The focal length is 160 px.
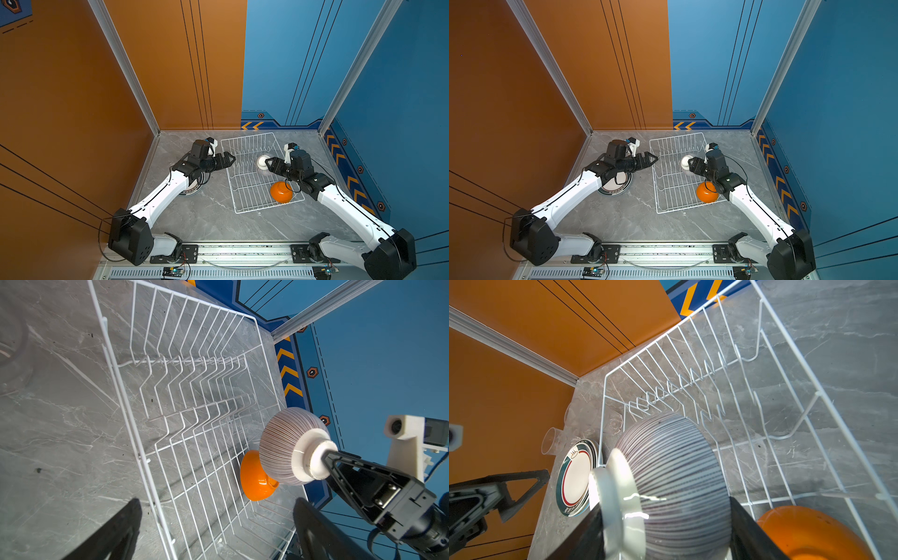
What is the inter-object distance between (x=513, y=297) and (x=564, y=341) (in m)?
0.162

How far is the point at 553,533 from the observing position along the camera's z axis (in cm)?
48.5

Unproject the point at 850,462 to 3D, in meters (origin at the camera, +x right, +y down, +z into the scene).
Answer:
(0.230, 0.055, 0.198)

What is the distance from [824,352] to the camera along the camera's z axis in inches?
9.76

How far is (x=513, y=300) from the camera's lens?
1.530ft

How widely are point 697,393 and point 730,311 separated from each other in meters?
0.207

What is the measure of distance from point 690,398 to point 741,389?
108mm

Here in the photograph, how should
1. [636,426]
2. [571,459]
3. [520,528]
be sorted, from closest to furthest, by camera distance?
[636,426] → [571,459] → [520,528]

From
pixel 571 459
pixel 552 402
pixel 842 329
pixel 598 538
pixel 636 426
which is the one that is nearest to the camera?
pixel 598 538

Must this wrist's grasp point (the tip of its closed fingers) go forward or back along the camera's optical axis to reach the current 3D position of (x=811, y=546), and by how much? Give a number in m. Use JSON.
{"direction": "forward", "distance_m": 0.052}

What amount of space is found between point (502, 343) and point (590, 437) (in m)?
0.483

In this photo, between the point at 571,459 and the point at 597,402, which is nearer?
the point at 571,459

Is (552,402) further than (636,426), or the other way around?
(552,402)

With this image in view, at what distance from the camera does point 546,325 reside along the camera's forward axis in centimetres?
53.6

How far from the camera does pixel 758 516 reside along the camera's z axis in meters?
0.230

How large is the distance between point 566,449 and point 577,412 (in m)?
0.148

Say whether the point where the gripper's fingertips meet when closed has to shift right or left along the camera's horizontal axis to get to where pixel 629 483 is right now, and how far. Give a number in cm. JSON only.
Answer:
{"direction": "left", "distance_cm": 1.9}

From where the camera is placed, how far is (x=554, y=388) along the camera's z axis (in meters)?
0.728

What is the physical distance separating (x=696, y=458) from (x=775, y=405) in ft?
0.801

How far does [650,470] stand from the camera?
0.276 ft

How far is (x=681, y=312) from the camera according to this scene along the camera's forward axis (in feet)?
1.559

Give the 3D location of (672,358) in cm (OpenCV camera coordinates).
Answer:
(1.2, -14.9, 43.9)

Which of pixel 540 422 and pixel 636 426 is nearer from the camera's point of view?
pixel 636 426

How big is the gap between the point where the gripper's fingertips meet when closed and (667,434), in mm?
40

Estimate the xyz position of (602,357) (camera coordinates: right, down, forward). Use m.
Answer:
(-0.275, -0.232, 0.664)

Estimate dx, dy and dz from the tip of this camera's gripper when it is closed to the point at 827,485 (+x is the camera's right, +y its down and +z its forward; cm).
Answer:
(20.7, 3.4, 10.8)

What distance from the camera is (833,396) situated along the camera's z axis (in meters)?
0.225
